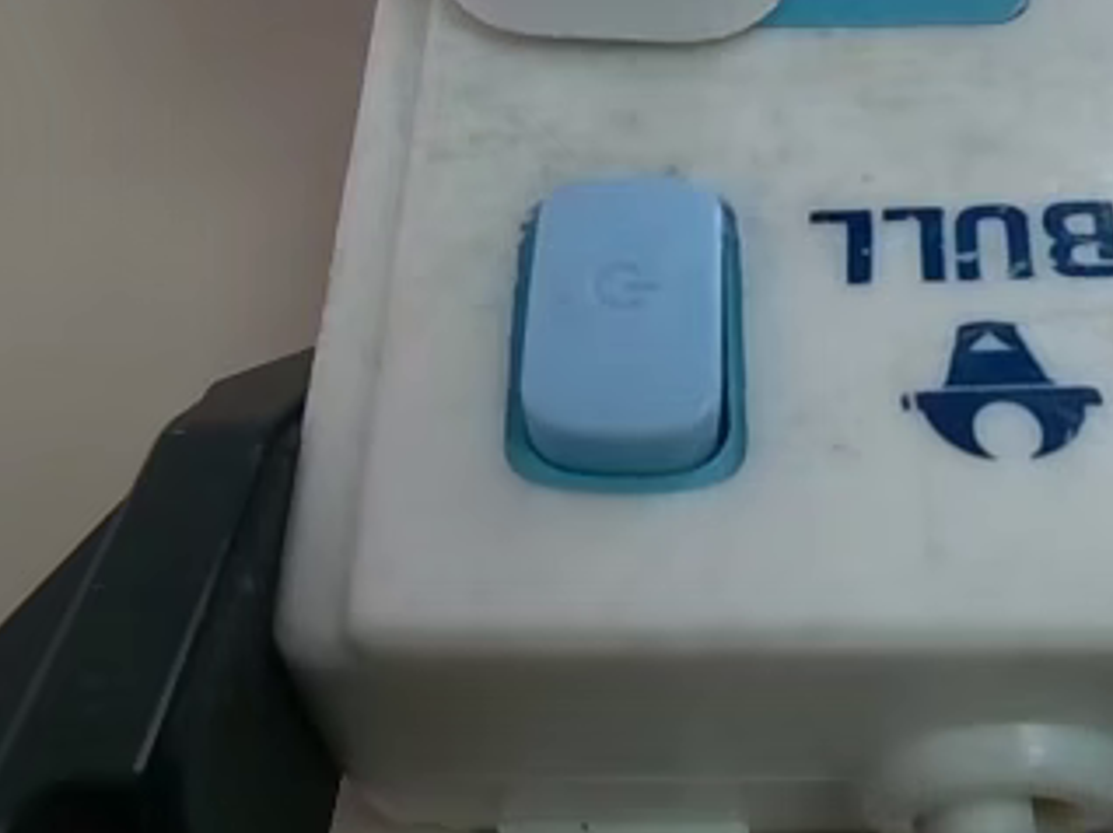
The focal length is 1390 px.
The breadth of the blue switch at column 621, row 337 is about 1.3 cm.
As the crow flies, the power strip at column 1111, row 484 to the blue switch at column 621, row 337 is 2.8 cm.
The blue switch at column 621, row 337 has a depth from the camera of 7.6 cm.
